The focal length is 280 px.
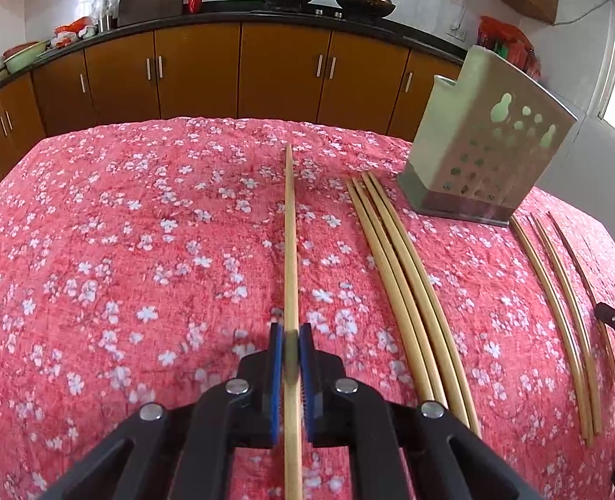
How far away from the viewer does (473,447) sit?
0.047 m

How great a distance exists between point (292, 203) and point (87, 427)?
0.596 ft

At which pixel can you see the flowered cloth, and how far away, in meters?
(109, 263), 0.137 meters

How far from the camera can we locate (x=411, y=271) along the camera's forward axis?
166 mm

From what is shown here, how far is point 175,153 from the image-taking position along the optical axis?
8.72 inches

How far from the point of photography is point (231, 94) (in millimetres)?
1093

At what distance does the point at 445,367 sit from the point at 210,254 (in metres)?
0.146

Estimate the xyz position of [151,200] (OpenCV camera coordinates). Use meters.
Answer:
(-0.113, -0.038, 0.178)

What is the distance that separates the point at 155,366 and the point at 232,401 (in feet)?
0.212

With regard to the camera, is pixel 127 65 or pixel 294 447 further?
pixel 127 65

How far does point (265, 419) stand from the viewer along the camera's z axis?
0.209ft

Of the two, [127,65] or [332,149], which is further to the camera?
[127,65]

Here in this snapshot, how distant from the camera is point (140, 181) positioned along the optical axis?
19.0 centimetres

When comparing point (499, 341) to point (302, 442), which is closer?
point (302, 442)

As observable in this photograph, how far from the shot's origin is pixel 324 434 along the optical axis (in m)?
0.063

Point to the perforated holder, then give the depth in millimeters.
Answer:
(486, 150), 171 millimeters

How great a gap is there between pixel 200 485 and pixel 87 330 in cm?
11.7

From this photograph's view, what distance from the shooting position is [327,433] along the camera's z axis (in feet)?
0.207

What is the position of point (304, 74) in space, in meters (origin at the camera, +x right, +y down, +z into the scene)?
(-0.001, -0.787, 1.070)
